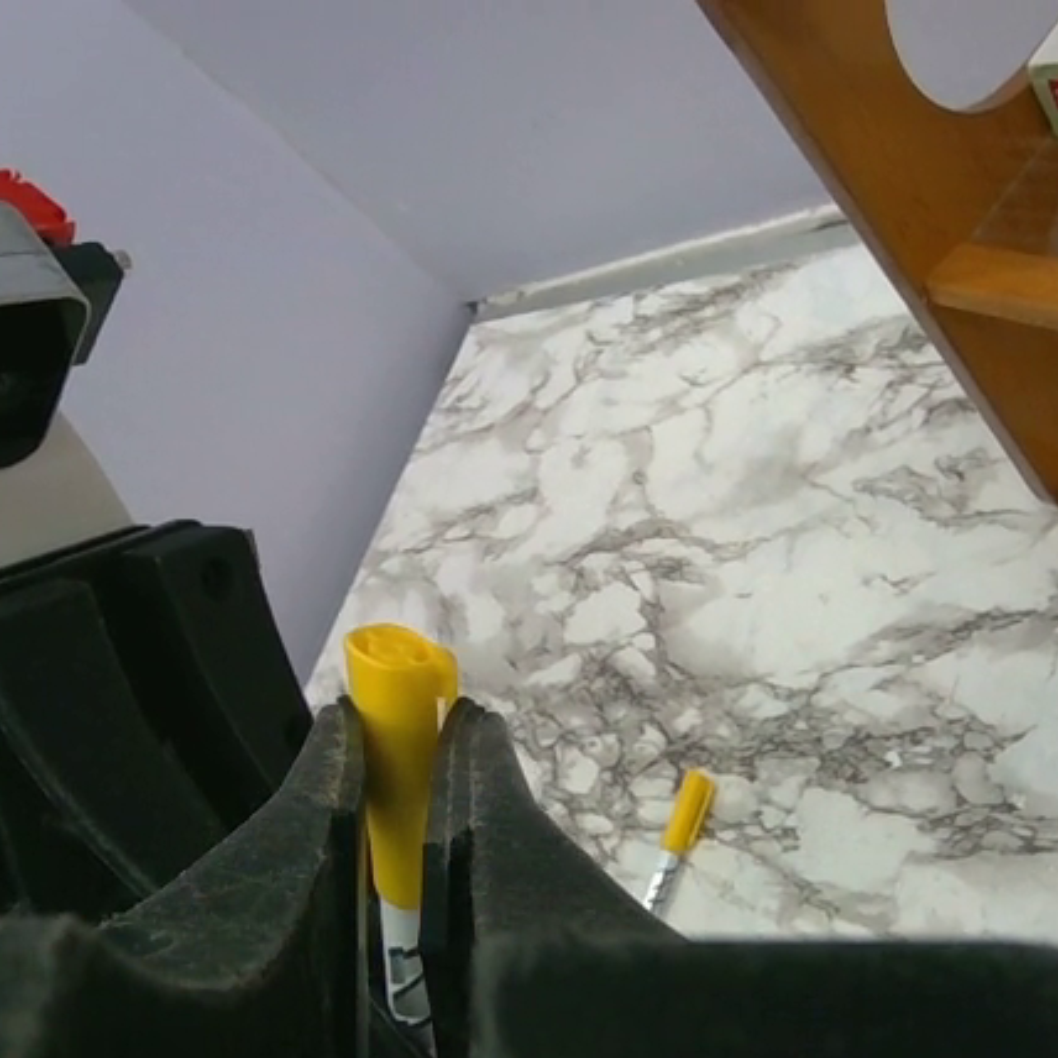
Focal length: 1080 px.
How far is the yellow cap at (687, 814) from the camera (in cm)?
50.9
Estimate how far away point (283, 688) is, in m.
0.20
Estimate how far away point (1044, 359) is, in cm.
40.2
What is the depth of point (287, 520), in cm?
84.4
